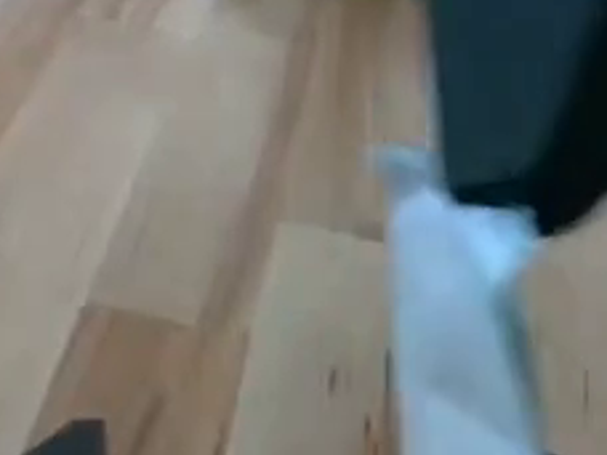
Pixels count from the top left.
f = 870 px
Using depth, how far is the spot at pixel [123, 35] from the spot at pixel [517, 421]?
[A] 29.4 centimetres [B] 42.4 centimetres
[A]
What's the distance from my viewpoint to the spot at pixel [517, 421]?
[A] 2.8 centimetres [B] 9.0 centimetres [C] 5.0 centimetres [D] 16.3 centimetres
[B]
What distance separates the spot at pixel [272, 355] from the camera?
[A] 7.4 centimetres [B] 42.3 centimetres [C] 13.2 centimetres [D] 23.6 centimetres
[D]
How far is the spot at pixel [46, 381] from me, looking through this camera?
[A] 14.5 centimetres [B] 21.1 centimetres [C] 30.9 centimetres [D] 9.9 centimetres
[B]
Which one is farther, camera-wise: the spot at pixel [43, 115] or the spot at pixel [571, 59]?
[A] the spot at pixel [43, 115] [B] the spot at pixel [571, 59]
[A]
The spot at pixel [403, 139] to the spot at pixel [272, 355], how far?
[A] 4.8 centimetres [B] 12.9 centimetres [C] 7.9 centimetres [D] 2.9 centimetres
[B]
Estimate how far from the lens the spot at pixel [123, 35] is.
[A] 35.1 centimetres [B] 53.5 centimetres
[A]
